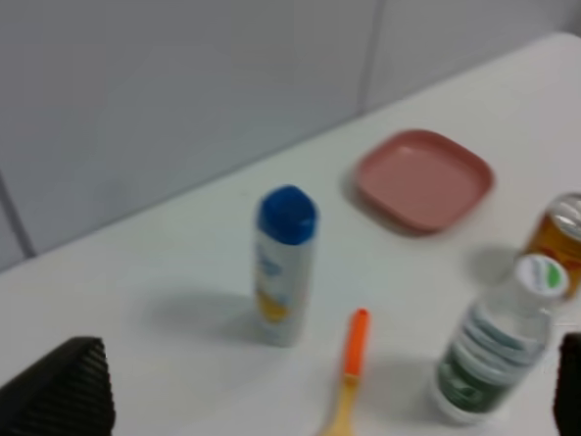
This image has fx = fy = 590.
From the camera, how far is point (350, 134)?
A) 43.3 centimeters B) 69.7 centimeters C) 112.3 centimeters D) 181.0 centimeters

B

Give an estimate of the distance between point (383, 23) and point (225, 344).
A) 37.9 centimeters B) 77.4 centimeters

A

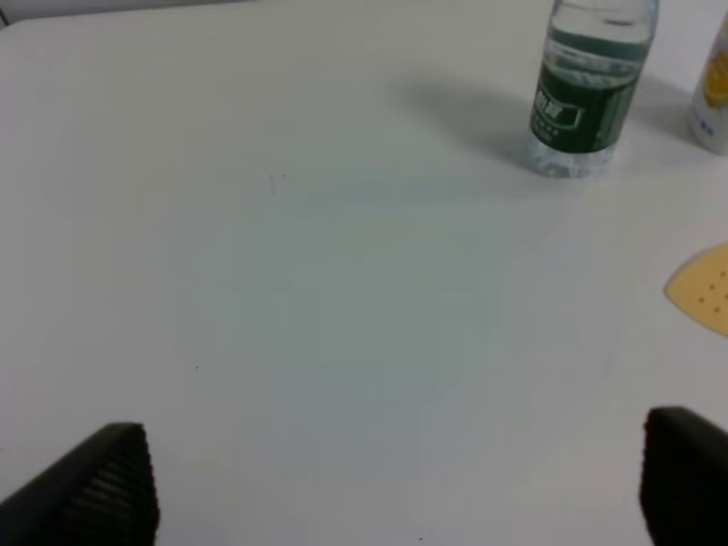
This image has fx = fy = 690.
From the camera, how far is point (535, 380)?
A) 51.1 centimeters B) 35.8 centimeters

B

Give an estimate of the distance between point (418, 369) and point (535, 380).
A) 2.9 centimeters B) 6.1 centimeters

B

